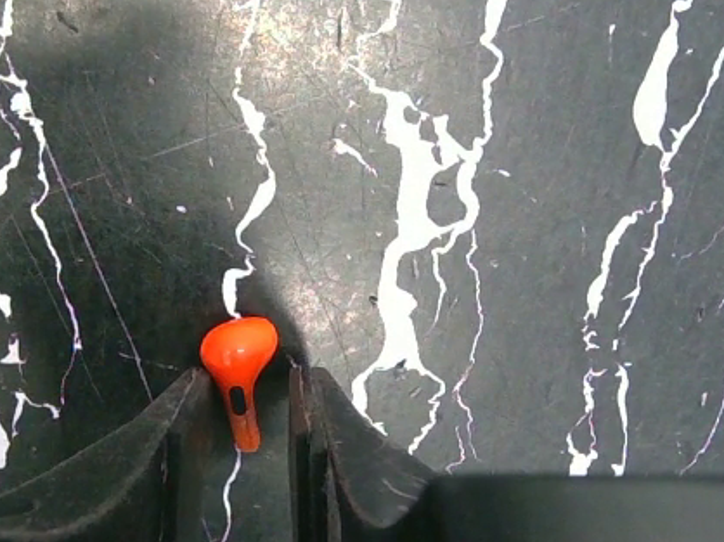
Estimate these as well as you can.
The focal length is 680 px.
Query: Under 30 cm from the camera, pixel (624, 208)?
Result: yep
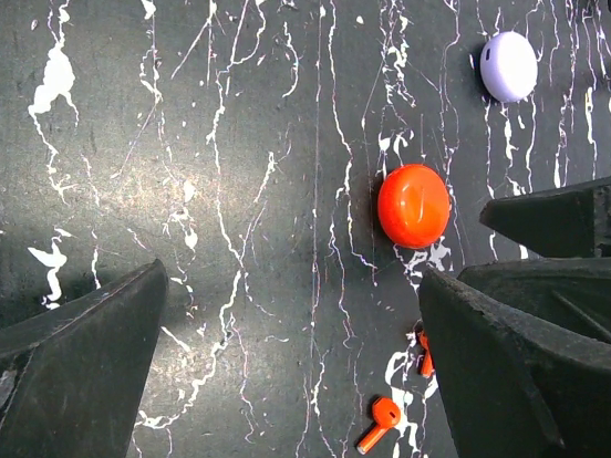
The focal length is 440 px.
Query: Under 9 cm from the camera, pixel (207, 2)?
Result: nope
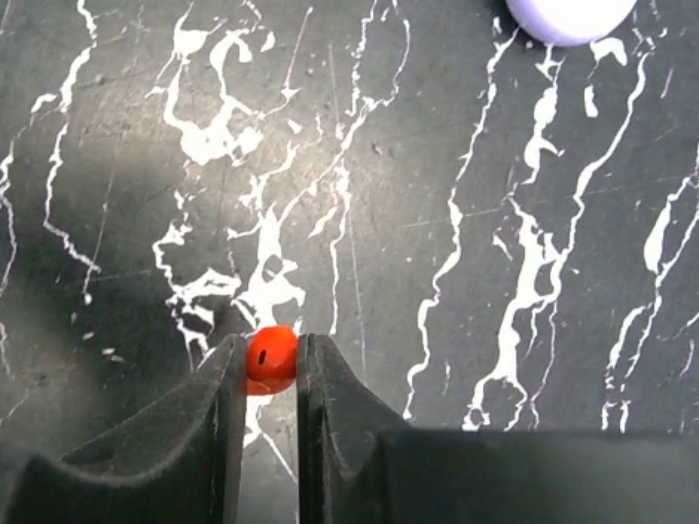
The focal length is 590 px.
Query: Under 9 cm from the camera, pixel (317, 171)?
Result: nope
